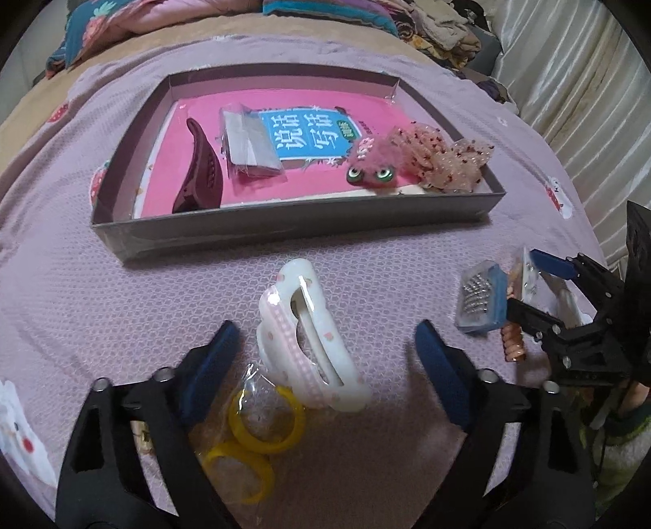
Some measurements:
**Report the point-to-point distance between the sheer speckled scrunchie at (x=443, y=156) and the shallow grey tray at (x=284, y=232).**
about 142 millimetres

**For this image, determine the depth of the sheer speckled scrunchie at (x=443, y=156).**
about 176 millimetres

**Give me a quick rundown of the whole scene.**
A shallow grey box with a pink bottom holds a dark red clip, a small packet, a blue label with white writing, a fuzzy pink item with googly eyes and a sheer dotted piece of fabric. In front of it on the bedspread are a white and pink clip-like item, yellow rings in clear plastic and a small clear blue case. Black gripper parts come in from the bottom and right, and there's a shiny pale curtain and piled fabric at the back.

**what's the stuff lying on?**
It's on a pale lilac textured bedspread with small printed figures on it.

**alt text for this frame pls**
Black robot grippers near a bed with small accessories lying in and around a shallow box.

